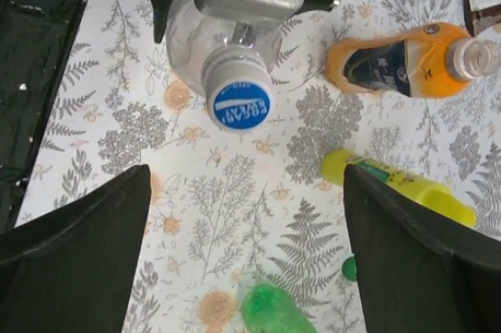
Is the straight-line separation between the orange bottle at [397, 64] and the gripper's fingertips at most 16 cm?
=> nope
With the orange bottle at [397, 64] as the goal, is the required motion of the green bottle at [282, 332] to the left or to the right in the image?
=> right
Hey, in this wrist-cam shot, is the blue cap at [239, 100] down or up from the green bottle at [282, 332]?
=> up
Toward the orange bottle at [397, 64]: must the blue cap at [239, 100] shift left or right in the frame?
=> right
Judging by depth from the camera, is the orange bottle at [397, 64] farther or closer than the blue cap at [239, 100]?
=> farther
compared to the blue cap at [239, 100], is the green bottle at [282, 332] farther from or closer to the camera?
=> farther
